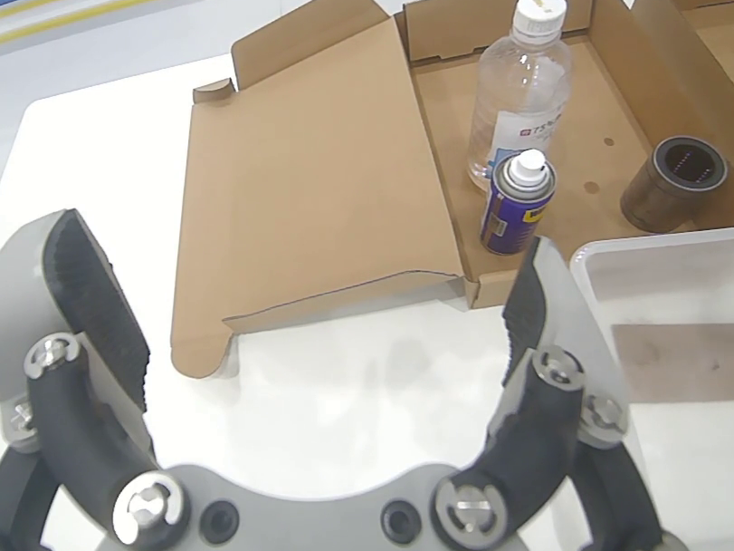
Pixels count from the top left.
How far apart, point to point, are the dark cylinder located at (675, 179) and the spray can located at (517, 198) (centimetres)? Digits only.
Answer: 12.4
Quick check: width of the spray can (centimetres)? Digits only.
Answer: 3.9
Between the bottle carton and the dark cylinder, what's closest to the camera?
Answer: dark cylinder
